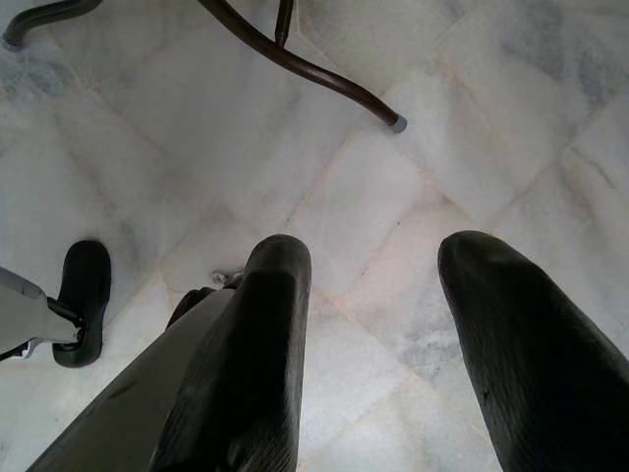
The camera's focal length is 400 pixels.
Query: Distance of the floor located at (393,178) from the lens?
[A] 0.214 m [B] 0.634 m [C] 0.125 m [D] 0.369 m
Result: [B] 0.634 m
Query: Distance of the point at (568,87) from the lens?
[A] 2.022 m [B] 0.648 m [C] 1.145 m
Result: [B] 0.648 m
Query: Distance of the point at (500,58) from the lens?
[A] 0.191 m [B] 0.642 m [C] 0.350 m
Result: [B] 0.642 m
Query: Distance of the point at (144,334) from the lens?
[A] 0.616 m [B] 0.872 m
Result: [A] 0.616 m
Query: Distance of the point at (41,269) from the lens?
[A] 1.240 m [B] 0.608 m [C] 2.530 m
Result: [B] 0.608 m
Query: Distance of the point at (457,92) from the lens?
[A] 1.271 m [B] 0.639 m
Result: [B] 0.639 m
